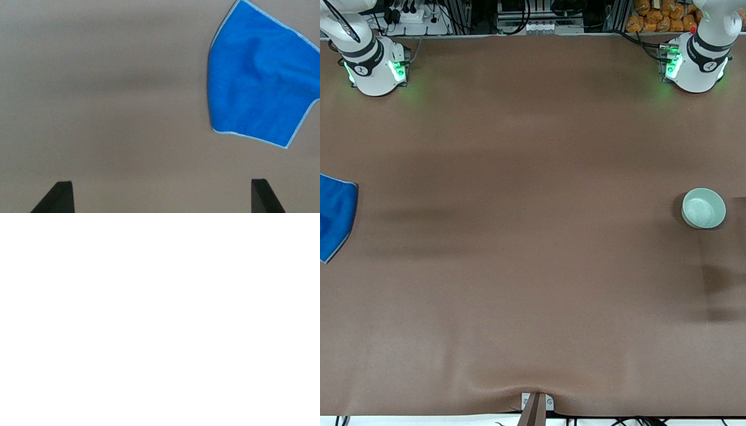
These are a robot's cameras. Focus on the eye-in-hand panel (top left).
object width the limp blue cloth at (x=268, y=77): 220 mm
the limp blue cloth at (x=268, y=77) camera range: 527 mm
